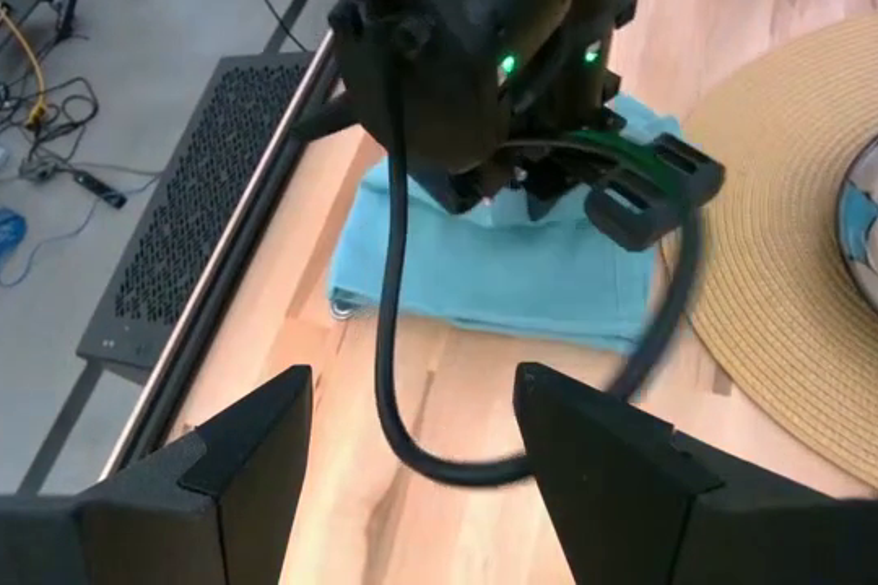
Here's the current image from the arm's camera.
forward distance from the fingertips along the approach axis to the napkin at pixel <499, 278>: 27 centimetres
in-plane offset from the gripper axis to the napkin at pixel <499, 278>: right by 8 centimetres; down by 6 centimetres
